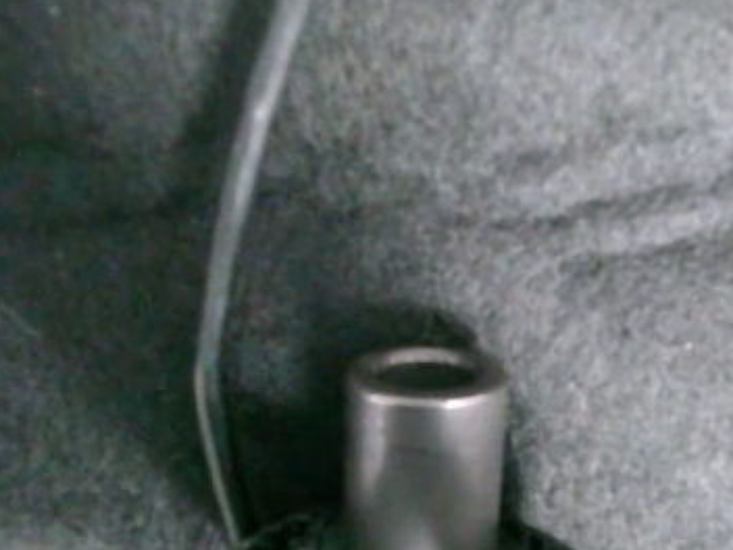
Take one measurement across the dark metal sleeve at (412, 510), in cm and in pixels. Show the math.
True span ≈ 2.1 cm
Opposite edges: (344, 510), (500, 510)
Span in the image = 500 - 344 = 156 px
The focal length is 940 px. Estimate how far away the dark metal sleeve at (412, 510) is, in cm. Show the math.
Depth = focal length * true span / span in the image = 940 * 2.1 / 156 = 12.7 cm
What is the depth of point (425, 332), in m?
0.145
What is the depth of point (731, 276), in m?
0.143
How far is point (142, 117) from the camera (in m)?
0.135
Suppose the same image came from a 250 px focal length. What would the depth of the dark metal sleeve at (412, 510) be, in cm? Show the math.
Depth = focal length * true span / span in the image = 250 * 2.1 / 156 = 3.4 cm
